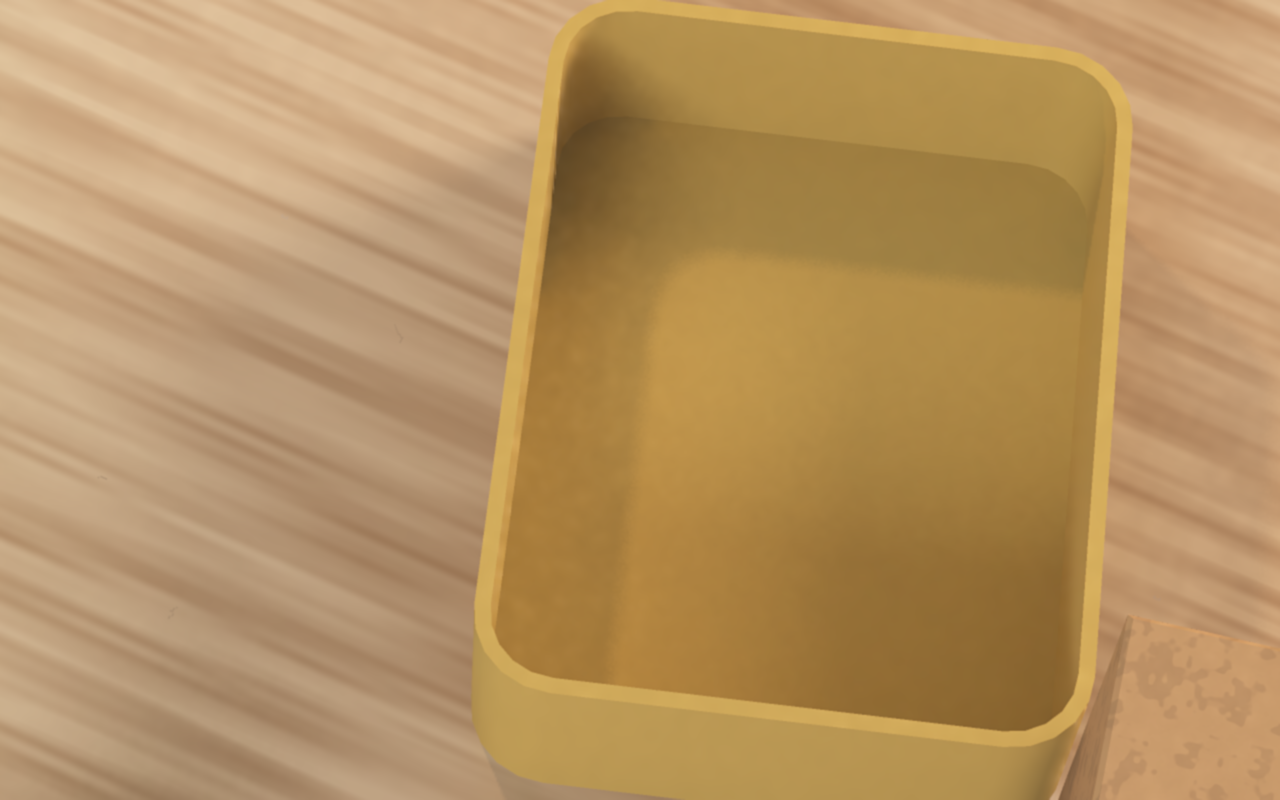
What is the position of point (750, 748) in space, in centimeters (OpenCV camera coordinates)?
(1.6, 5.1, 64.4)

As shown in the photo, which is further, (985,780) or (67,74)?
(67,74)

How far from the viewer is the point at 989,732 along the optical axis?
0.63 metres

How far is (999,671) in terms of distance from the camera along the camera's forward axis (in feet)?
2.21

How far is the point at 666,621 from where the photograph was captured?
2.213 ft

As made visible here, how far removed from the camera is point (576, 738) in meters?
0.65

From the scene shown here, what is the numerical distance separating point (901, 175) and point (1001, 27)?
0.114ft

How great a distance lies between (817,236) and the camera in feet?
2.31

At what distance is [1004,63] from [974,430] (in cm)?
5.7

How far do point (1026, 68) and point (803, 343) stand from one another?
2.19 inches

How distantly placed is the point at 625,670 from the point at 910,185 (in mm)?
96

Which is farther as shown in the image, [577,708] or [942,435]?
[942,435]

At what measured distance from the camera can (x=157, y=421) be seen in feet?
2.26

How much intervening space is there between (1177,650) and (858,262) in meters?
0.12

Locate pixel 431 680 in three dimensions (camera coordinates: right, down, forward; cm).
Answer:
(-3.2, 4.3, 67.2)

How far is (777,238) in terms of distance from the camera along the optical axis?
704mm

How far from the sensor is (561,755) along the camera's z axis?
65.4cm

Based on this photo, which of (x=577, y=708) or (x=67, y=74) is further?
(x=67, y=74)

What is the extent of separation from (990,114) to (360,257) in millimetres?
102

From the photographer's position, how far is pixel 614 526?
68.1 cm

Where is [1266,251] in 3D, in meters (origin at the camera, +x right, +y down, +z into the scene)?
(0.101, -0.024, 0.711)
